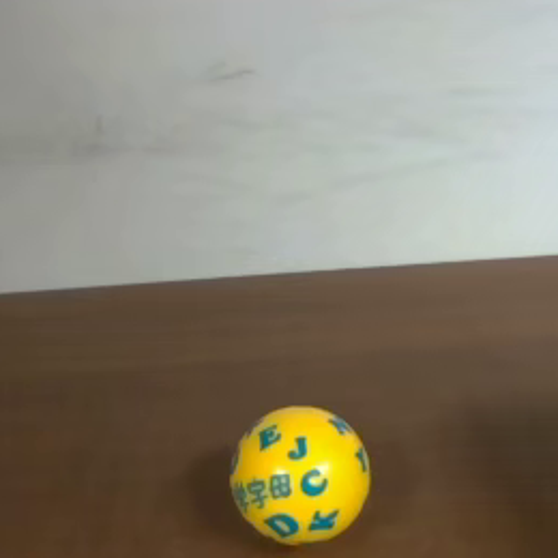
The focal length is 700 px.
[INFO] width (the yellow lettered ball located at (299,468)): 6.5 centimetres
